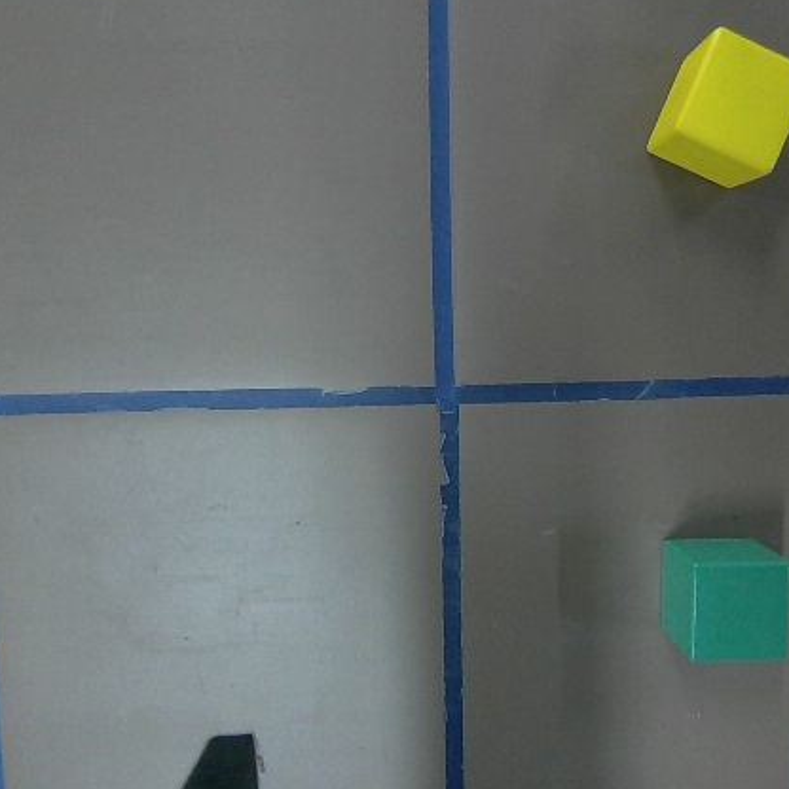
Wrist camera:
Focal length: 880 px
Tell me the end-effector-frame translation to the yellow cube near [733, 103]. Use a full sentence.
In the end effector's own frame, reaching the yellow cube near [733, 103] takes a move of 11 centimeters to the right, 18 centimeters up and 26 centimeters forward.

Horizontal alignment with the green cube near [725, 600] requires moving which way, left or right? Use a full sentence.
To grasp the green cube near [725, 600], the jaws have to slide right.

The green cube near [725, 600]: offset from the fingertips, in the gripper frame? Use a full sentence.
The fingertips will meet the green cube near [725, 600] after a gripper-frame move of 12 centimeters to the right, 5 centimeters down and 26 centimeters forward.

